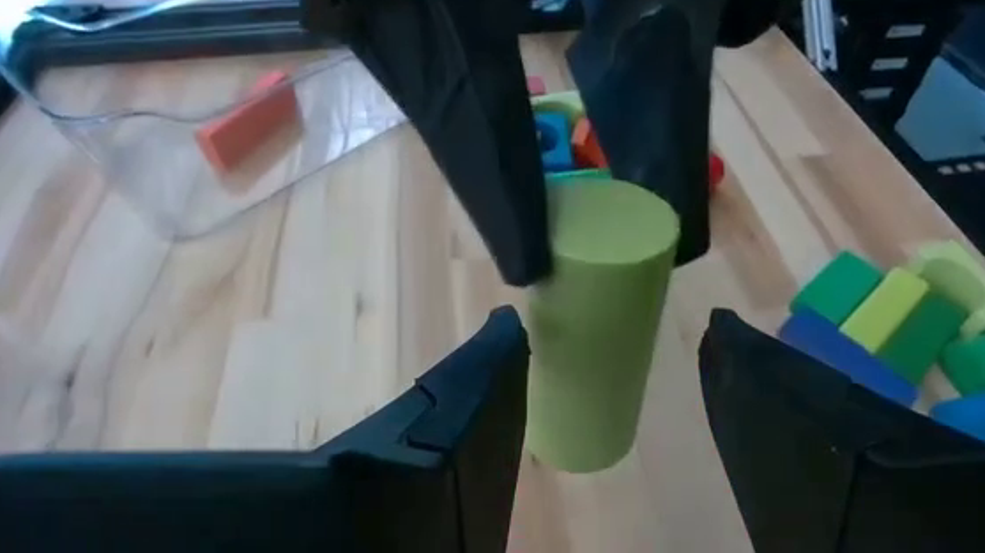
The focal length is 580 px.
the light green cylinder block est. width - 25 millimeters
